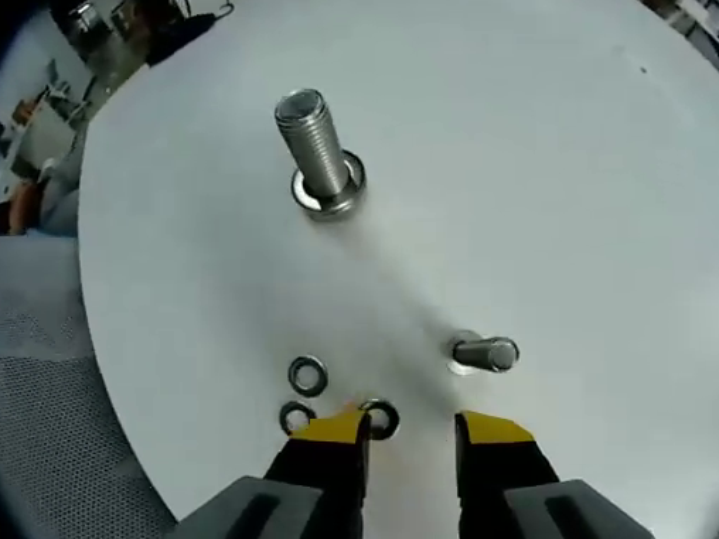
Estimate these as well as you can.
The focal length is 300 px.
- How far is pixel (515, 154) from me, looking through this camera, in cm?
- around 14.8 centimeters
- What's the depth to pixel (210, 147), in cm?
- around 18.4 centimeters
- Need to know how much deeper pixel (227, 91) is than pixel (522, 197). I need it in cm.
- around 6.3 centimeters
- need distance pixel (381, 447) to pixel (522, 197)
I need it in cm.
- around 14.5 centimeters
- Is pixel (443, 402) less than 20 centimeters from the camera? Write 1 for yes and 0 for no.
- 1
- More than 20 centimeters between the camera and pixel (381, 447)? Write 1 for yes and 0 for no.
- 0
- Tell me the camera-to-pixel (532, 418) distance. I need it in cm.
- around 11.0 centimeters
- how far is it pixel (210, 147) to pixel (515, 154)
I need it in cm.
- around 20.2 centimeters
